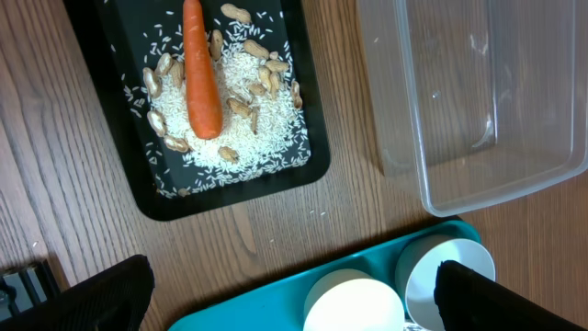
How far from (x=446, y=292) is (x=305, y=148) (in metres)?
0.246

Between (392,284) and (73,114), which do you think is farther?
(392,284)

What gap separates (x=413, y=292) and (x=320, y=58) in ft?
1.033

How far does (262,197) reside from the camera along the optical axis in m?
0.331

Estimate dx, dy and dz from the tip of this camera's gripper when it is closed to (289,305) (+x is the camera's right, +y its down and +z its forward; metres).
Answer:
(-0.006, 0.135, 0.263)

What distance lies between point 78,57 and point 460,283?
33.4 centimetres

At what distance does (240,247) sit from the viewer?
336 mm

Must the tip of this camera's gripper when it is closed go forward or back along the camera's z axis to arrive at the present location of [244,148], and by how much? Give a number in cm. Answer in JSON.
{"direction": "forward", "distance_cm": 21.3}

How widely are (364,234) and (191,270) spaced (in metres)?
0.205

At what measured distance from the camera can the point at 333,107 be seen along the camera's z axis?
328mm

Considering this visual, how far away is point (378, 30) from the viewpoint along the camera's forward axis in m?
0.288

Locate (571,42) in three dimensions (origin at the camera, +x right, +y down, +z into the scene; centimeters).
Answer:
(25.6, -11.4, 27.5)

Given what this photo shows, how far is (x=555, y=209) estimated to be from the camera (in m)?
0.420

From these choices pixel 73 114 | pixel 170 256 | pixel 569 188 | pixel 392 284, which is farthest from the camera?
pixel 569 188

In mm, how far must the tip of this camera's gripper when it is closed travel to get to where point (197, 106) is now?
211

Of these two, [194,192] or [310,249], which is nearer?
[194,192]

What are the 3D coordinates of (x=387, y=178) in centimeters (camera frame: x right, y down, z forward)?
(11.0, 1.5, 35.8)

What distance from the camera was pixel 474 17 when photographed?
340 mm

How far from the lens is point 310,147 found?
1.071 ft

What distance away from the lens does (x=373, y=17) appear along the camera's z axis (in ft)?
0.959

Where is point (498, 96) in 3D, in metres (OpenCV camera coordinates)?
(0.247, -0.085, 0.360)

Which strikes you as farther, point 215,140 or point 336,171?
point 336,171

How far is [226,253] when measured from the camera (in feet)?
1.095

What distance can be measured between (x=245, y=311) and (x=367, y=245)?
166 millimetres

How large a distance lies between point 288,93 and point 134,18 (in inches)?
6.16

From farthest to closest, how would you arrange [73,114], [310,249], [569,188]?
[569,188]
[310,249]
[73,114]

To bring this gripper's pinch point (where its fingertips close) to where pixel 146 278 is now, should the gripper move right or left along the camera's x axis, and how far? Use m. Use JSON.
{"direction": "left", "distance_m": 0.046}
